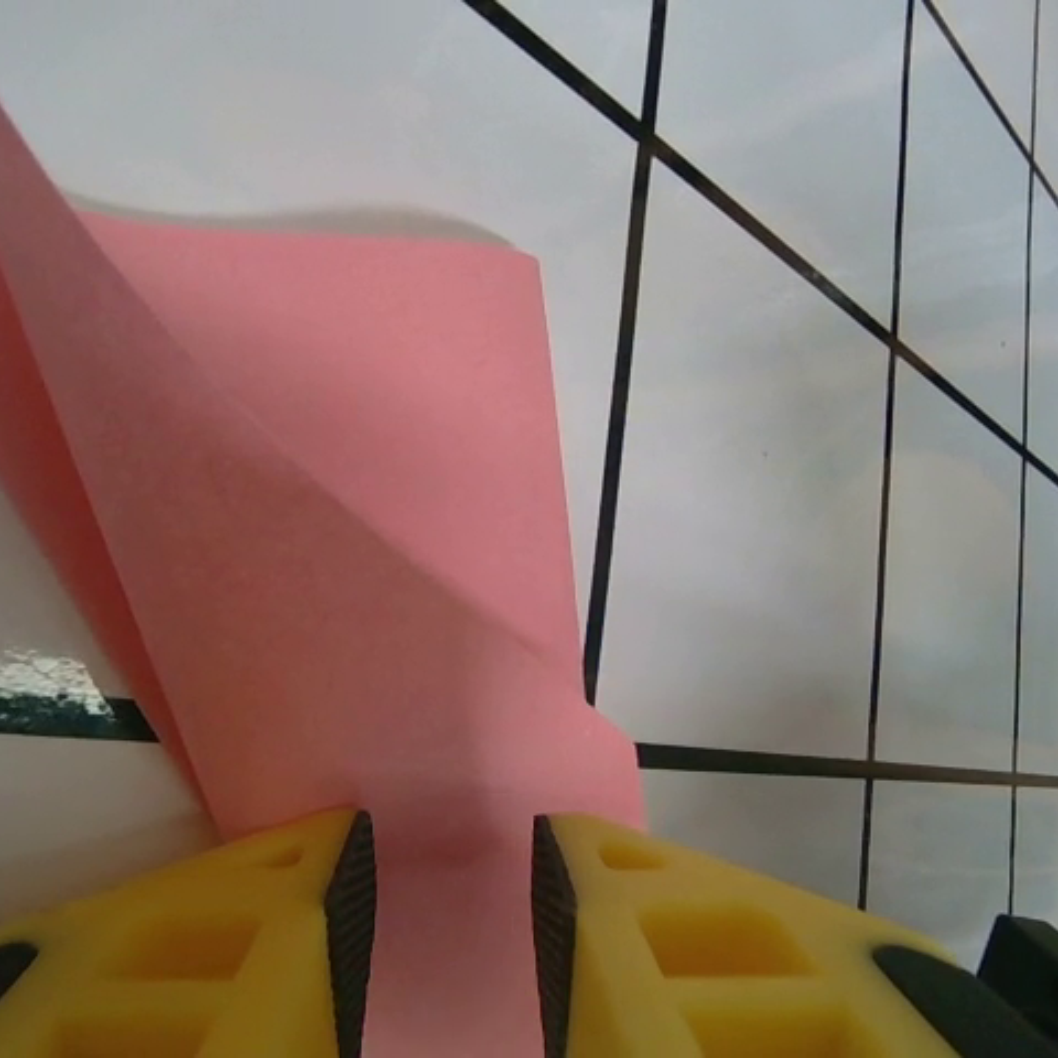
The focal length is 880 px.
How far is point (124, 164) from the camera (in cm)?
8.6
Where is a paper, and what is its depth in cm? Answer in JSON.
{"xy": [276, 446], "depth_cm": 9.3}
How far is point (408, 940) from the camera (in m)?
0.10
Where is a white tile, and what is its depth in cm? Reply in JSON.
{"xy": [741, 605], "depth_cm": 15.9}
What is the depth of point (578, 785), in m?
0.12
